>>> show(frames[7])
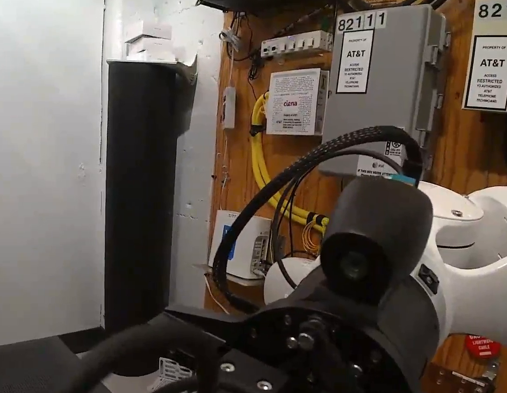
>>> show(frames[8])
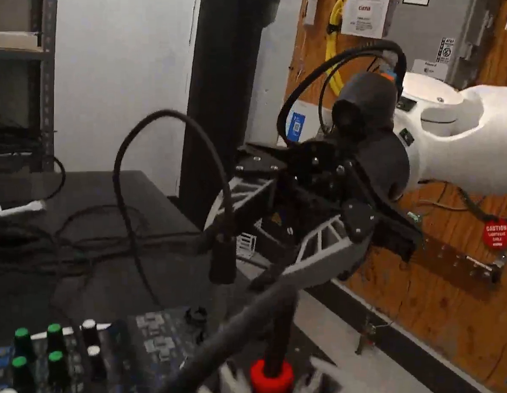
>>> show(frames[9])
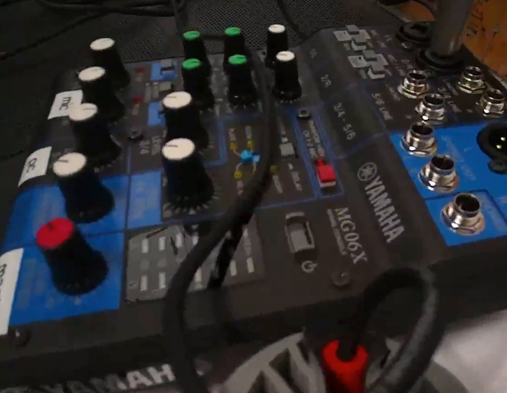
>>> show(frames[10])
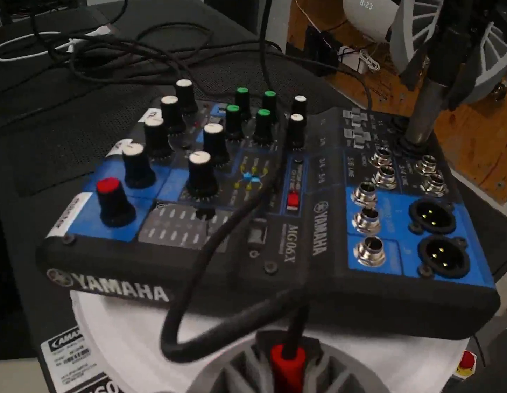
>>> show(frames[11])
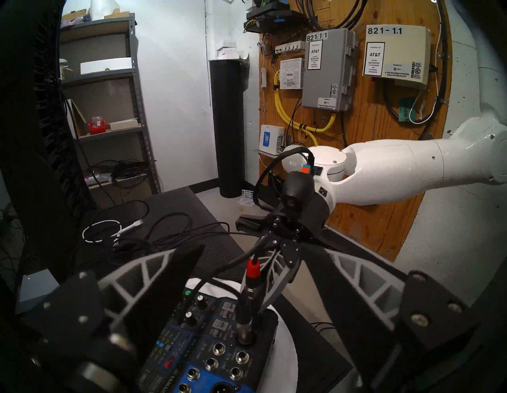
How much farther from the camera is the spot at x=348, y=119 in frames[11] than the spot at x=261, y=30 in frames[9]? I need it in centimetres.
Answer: 62.3
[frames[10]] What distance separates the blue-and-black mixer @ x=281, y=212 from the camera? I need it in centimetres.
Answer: 15.7
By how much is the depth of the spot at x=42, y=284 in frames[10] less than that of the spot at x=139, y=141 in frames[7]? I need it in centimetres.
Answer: 145.0
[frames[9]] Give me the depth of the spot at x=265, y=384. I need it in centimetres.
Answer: 9.1
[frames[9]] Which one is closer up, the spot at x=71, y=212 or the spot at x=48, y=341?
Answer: spot at x=48, y=341
